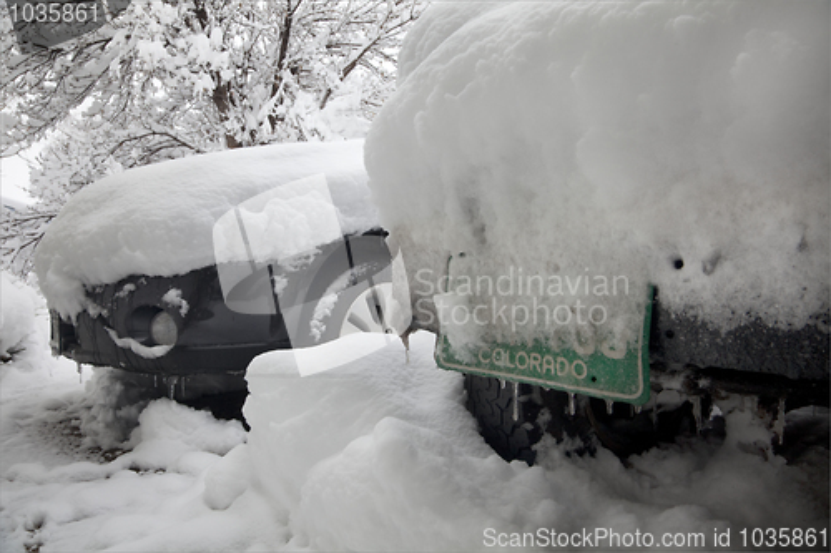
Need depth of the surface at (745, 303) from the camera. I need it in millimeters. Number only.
705

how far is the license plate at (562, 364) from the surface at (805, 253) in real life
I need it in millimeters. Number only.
327

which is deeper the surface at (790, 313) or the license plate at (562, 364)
license plate at (562, 364)

